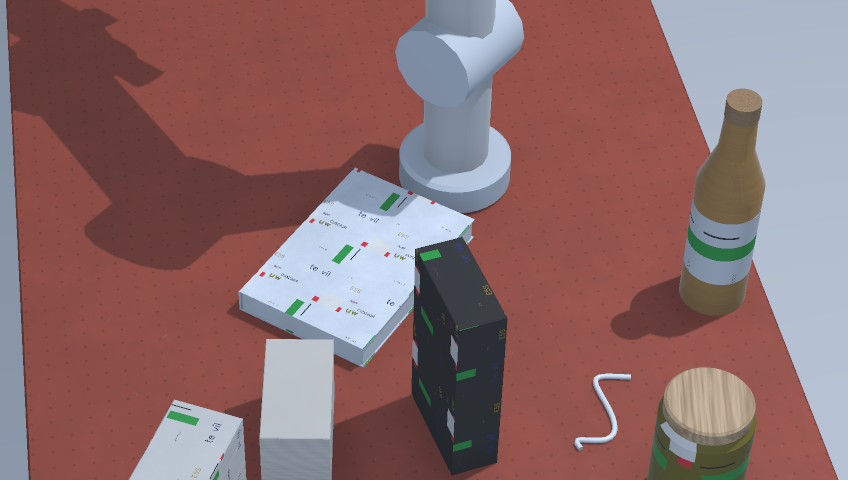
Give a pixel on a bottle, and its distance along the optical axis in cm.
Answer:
(725, 213), 181.8 cm

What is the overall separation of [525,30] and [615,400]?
1.665 feet

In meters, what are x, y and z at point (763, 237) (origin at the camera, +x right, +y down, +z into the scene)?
(0.479, -0.004, 2.988)

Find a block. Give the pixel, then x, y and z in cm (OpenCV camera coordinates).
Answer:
(297, 410), at (-10.3, 13.9, 172.2)

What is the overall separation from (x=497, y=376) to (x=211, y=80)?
57.0 cm

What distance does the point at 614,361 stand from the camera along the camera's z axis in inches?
73.46

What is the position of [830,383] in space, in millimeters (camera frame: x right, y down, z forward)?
(537, 190, 2795)

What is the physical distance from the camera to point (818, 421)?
2748 mm

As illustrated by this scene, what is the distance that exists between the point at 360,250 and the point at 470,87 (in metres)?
0.182

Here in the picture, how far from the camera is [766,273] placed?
293.7cm

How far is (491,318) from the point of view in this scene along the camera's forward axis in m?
1.653

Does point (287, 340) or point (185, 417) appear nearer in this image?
point (185, 417)

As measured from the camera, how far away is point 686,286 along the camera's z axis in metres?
1.905

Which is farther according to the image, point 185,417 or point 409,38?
point 409,38

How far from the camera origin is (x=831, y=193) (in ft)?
10.024

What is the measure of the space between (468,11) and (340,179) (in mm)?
255

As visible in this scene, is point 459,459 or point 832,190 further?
point 832,190

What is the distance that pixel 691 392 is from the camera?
66.03 inches

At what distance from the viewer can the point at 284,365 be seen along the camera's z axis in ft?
5.764
